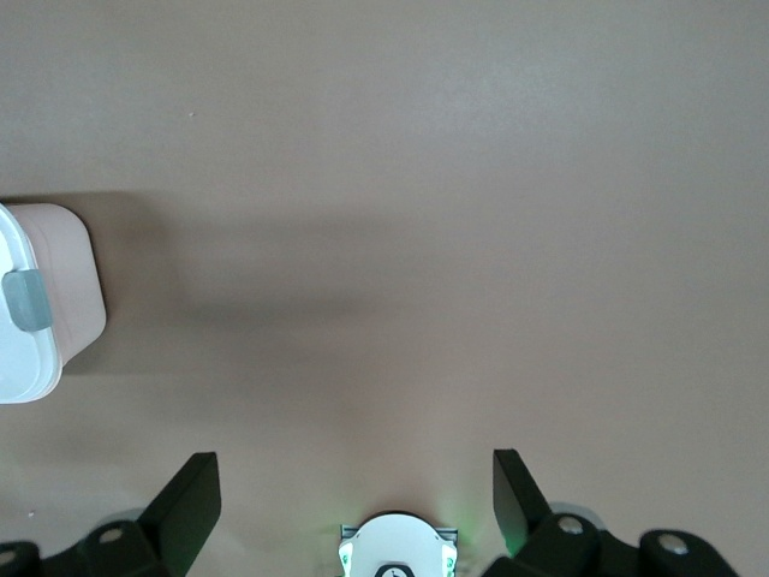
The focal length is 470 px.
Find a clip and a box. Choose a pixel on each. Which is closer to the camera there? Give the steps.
Clip: pixel (24, 302), depth ~ 47.8 cm
Box: pixel (60, 277), depth ~ 53.2 cm
Depths: 47.8 < 53.2
Answer: clip
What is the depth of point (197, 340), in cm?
65.7
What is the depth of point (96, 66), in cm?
55.5
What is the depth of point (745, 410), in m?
0.65
